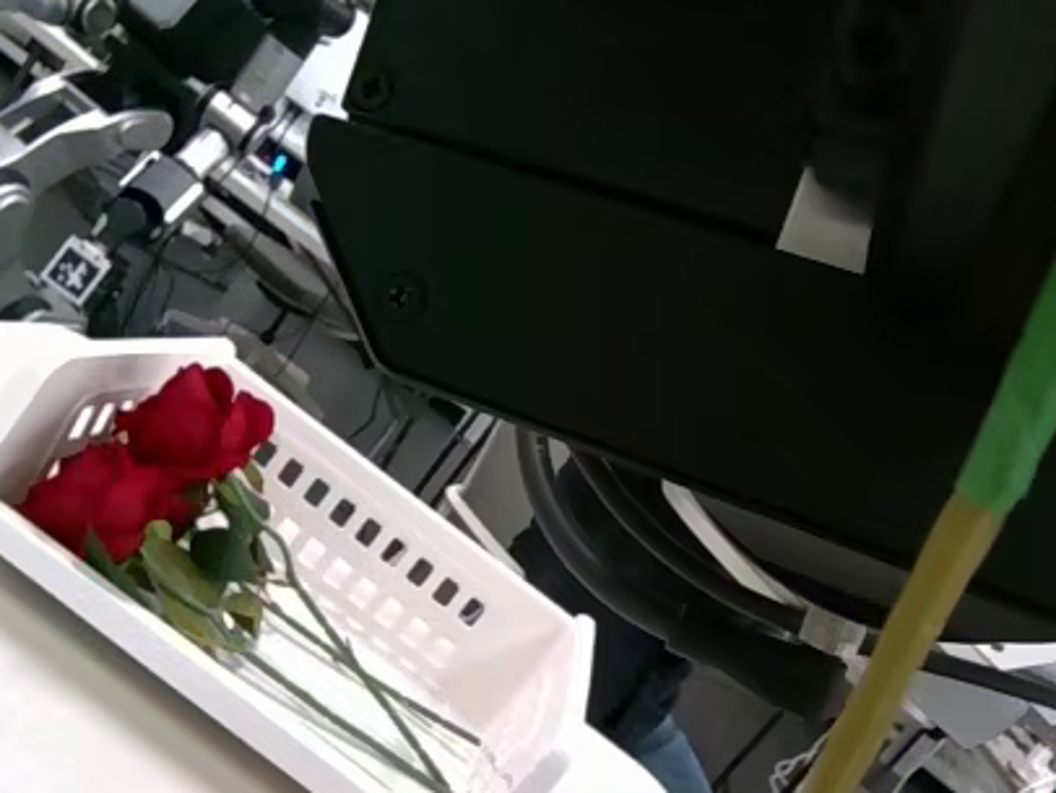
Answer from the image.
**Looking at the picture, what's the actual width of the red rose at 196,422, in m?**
It's about 0.074 m across.

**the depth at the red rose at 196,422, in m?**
0.601 m, roughly.

